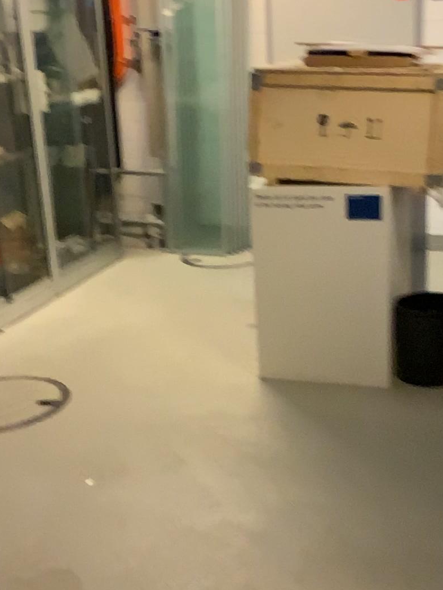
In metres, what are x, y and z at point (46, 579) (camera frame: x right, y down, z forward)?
(-0.51, 0.83, 2.63)

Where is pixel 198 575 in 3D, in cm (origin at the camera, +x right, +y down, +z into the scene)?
(-7, 81, 260)

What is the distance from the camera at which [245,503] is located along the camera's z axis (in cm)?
299

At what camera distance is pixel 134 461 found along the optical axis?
11.0 ft

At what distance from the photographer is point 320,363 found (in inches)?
156

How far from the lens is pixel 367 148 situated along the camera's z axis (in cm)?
367

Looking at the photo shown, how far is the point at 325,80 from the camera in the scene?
367 centimetres

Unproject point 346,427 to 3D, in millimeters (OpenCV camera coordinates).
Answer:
(494, 523, 3551)

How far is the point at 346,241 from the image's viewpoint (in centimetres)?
382

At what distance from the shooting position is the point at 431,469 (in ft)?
10.4

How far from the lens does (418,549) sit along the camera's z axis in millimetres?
2663

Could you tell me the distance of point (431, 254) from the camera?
179 inches
